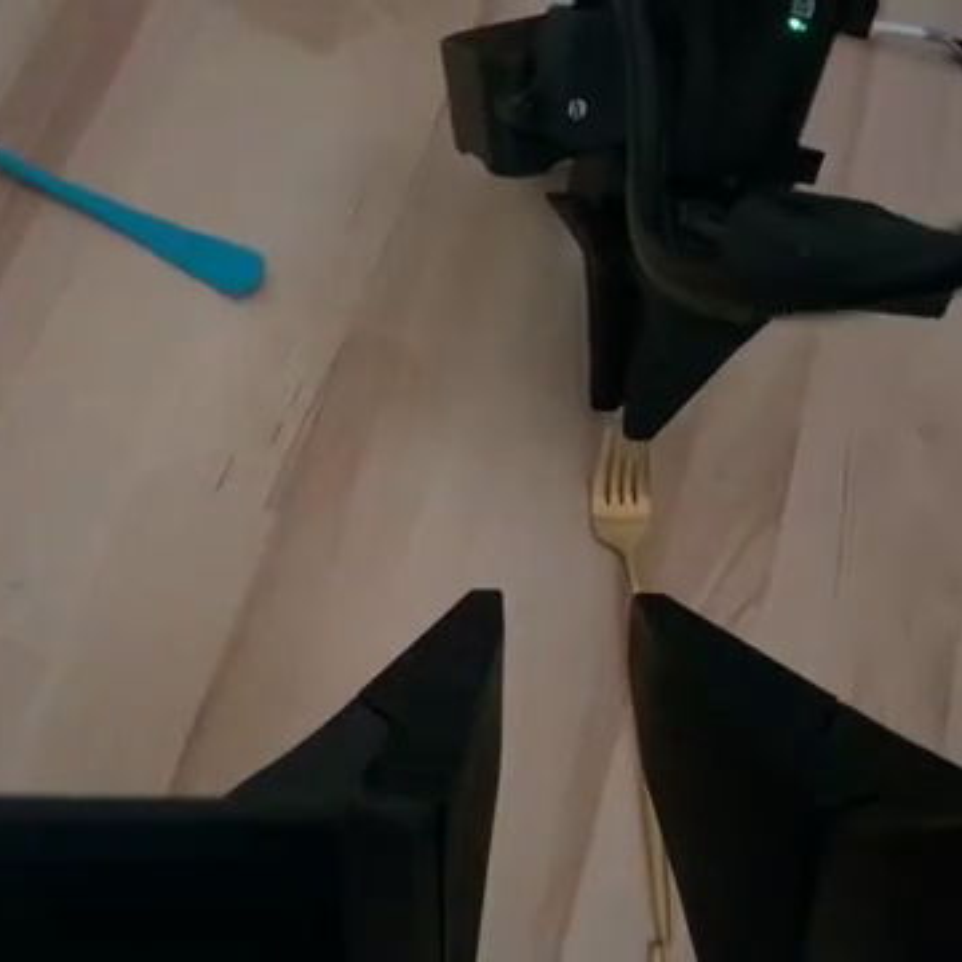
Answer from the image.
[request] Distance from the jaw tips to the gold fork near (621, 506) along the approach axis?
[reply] 20.9 cm ahead.
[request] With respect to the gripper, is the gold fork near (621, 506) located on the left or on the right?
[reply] Should be right.
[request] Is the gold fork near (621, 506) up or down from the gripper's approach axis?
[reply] You'd move down.
